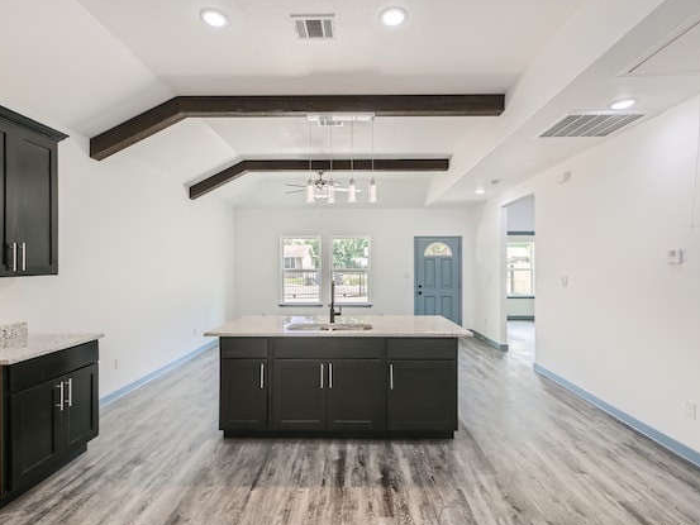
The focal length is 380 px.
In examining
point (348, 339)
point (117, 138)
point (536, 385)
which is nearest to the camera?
point (348, 339)

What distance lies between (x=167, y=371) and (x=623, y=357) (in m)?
5.43

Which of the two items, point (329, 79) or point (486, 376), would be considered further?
point (486, 376)

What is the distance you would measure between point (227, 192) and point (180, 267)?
199 cm

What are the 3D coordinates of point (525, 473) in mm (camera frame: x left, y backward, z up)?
(-1245, -2653, -1495)

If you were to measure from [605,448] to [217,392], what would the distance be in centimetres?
385

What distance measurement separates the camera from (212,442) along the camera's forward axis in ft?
10.4

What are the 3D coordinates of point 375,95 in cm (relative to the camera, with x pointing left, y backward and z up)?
(-24, -355, 157)

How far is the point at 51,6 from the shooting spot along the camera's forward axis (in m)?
2.30

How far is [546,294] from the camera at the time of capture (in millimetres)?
4998

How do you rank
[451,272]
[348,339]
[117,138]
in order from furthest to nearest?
1. [451,272]
2. [117,138]
3. [348,339]

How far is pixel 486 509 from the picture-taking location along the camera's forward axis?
227cm

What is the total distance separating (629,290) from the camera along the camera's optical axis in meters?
3.44

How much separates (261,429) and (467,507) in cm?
171

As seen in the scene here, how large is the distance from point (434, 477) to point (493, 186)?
14.7 feet

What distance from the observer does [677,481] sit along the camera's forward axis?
251 cm

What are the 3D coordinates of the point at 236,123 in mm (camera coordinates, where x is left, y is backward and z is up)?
(1332, -4447, 1628)

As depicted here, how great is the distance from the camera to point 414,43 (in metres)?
2.75

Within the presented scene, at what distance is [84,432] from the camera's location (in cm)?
286

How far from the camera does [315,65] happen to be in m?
3.05

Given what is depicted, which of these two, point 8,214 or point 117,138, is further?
point 117,138

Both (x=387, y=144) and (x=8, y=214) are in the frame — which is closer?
(x=8, y=214)

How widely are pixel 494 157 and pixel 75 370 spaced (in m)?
4.36
